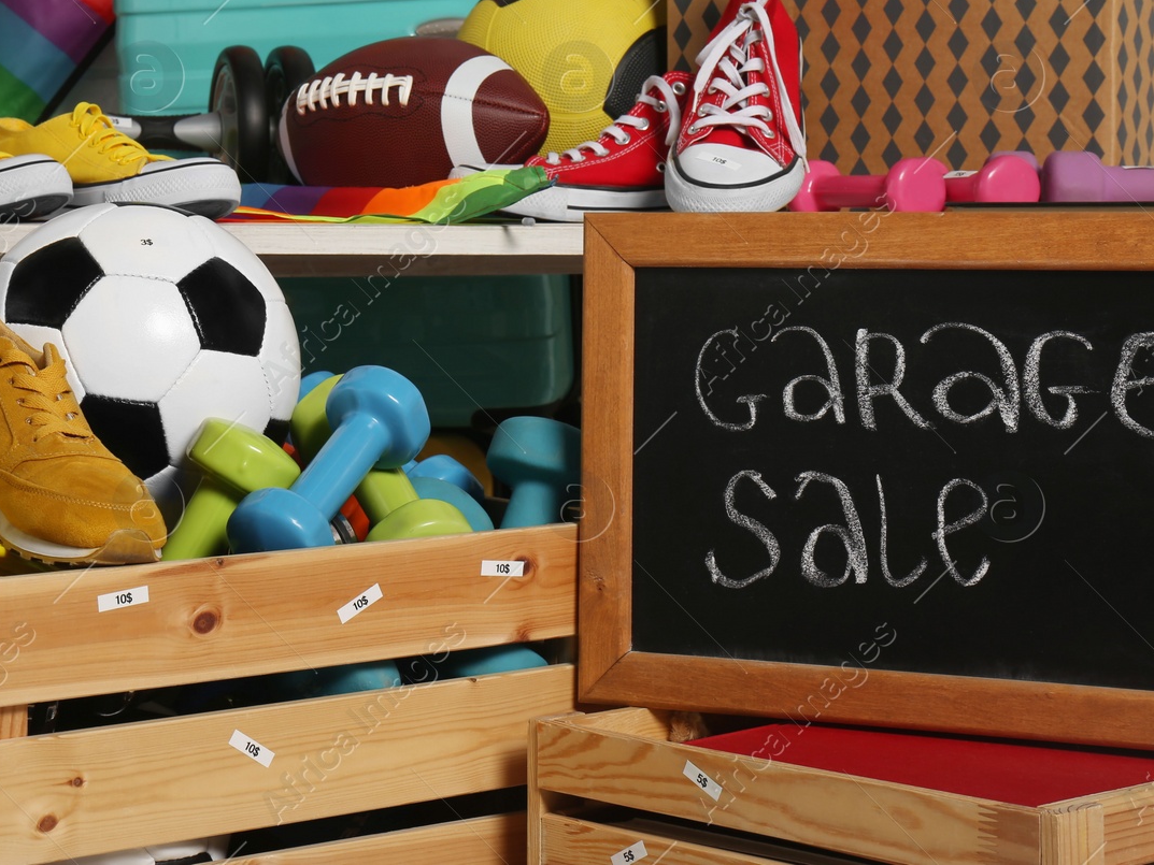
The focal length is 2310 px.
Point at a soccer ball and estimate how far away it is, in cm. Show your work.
Position in the image: (154, 329)
Edges: (30, 233), (282, 432)
Apparent size = √((282 − 30)² + (432 − 233)²) = 321 px
True size ≈ 21.2 cm
Distance = focal length × true size / apparent size = 2310 × 21.2 / 321 = 152.6 cm
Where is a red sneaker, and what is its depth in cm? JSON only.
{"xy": [746, 94], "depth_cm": 167.6}
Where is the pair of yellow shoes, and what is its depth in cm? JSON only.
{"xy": [6, 169], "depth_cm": 169.1}
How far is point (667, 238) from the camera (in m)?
1.549
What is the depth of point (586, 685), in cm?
154.9
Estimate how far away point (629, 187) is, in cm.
174.7
